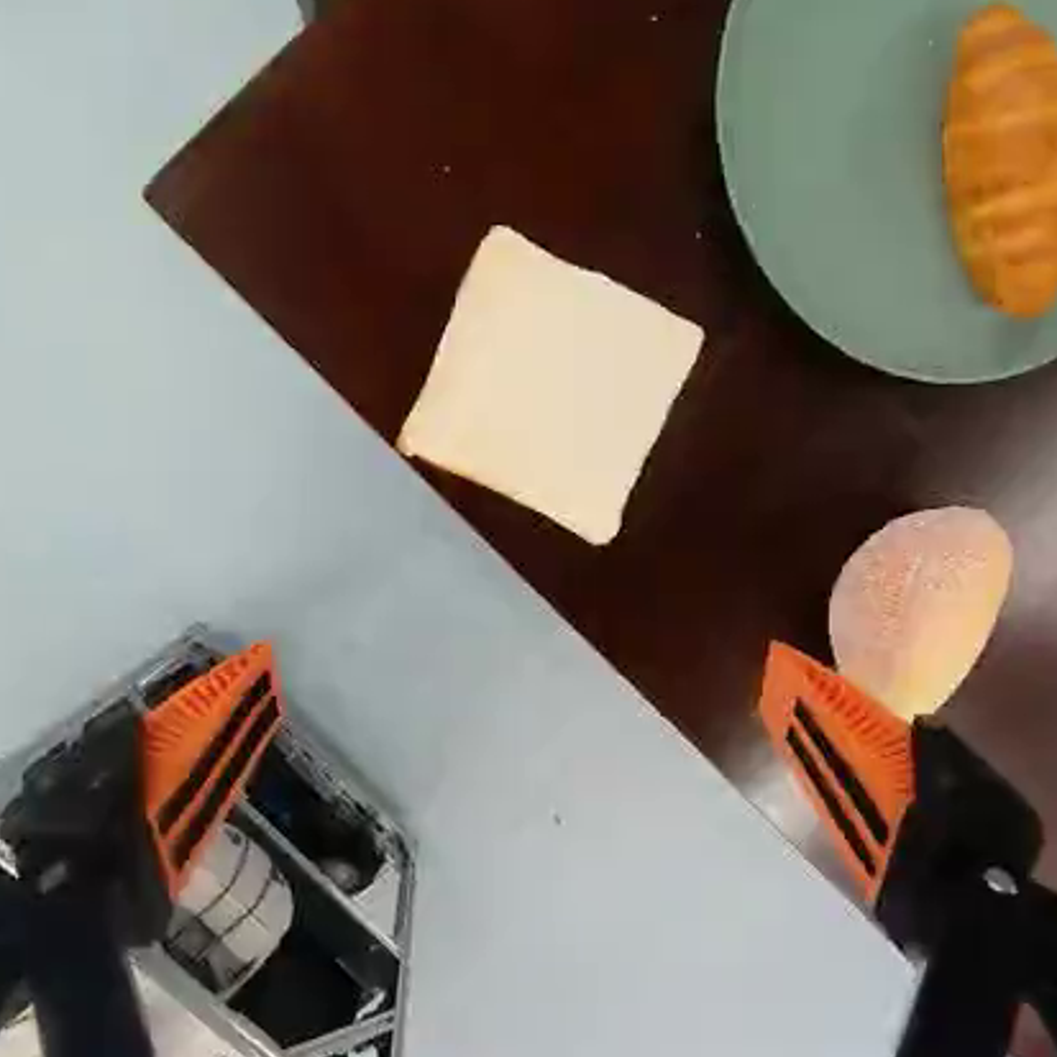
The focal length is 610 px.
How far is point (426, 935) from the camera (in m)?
1.168
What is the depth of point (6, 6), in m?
0.851
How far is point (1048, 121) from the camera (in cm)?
26.2
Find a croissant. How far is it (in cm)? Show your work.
Position in the image: (1022, 172)
Edges: (1023, 16), (1023, 318)
Span in the image = 318 - 16 = 302 px
Physical span ≈ 13.3 cm
Depth = focal length × physical span / span in the image = 610 × 13.3 / 302 = 26.9 cm
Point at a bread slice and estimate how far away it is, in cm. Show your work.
Position in the image: (554, 385)
Edges: (498, 491), (602, 274)
Span in the image = √((602 - 498)² + (491 - 274)²) = 241 px
Physical span ≈ 11.1 cm
Depth = focal length × physical span / span in the image = 610 × 11.1 / 241 = 28.1 cm
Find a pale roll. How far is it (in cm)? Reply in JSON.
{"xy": [920, 610], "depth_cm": 27.8}
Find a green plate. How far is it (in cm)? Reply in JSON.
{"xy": [827, 206], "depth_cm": 29.5}
